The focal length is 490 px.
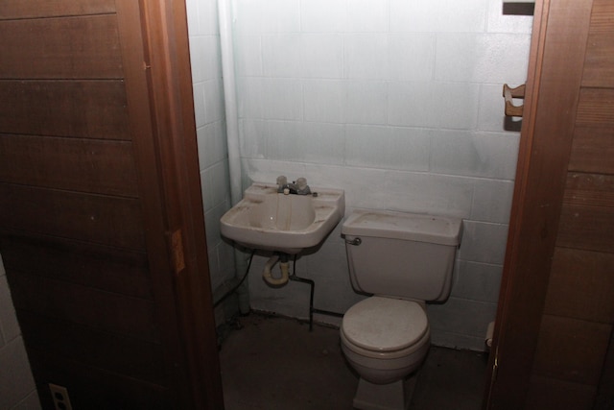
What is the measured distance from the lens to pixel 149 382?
147cm

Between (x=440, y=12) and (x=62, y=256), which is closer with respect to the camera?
(x=62, y=256)

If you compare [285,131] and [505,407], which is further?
[285,131]

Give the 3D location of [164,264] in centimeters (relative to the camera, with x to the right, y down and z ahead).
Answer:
(-37, 15, 127)

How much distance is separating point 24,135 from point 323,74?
4.39 feet

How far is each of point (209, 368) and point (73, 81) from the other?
865mm

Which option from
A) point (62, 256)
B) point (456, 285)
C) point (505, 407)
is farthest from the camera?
point (456, 285)

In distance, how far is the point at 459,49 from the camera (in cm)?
203

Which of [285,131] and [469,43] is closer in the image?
[469,43]

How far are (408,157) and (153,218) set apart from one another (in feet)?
4.47

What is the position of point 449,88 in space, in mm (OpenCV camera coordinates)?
(613, -499, 2096)

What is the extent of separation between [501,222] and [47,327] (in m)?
1.85

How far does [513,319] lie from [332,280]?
5.39ft

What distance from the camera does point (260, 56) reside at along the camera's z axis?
7.66 feet

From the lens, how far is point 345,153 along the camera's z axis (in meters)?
2.35

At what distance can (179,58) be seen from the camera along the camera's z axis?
1129mm

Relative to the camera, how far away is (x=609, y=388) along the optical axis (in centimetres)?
100

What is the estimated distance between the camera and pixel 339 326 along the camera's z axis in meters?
2.72

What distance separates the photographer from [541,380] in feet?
3.46

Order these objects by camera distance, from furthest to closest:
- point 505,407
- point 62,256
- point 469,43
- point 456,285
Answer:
point 456,285, point 469,43, point 62,256, point 505,407

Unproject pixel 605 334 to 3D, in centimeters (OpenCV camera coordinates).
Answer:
(60, 26, 98)

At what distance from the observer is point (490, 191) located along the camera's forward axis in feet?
7.14

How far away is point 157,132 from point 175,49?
19cm
